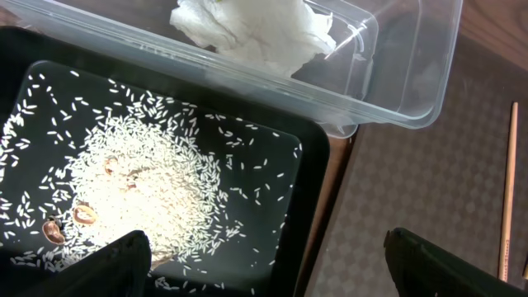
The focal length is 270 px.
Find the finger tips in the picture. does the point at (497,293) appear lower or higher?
The point at (497,293) is lower in the picture.
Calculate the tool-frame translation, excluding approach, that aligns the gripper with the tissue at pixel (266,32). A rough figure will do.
Move 1 millimeter to the right and 61 millimeters up.
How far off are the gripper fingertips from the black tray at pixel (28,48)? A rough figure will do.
240 millimeters away.
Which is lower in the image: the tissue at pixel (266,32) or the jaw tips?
In the image, the jaw tips appear lower than the tissue at pixel (266,32).
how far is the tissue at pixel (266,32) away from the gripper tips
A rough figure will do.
Looks like 195 millimeters.
